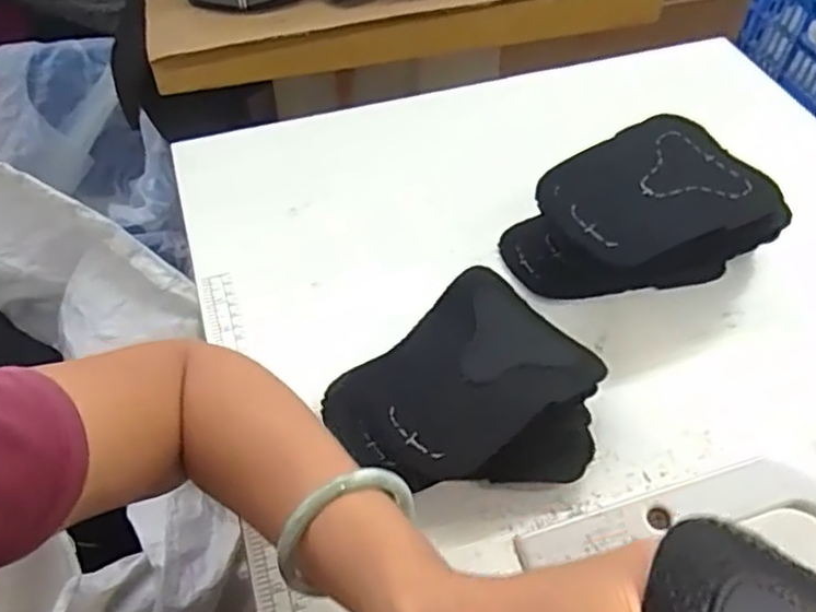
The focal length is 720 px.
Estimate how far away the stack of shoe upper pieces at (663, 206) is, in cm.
49.4
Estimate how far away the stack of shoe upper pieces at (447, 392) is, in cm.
42.2
